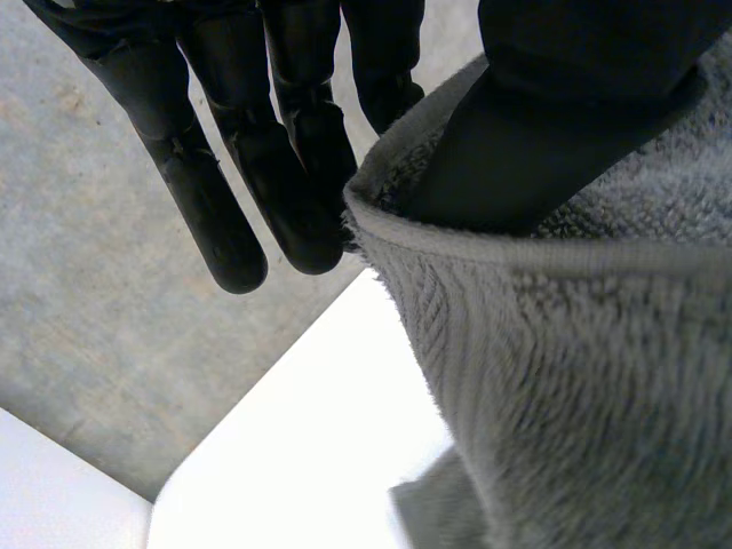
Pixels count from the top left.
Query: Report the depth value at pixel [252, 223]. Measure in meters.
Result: roughly 0.616 m
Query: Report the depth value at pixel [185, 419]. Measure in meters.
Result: roughly 0.615 m
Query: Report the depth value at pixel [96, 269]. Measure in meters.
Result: roughly 0.555 m
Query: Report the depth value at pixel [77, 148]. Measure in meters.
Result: roughly 0.532 m
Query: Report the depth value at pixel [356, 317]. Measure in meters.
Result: roughly 0.588 m
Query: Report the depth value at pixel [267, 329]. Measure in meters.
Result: roughly 0.640 m
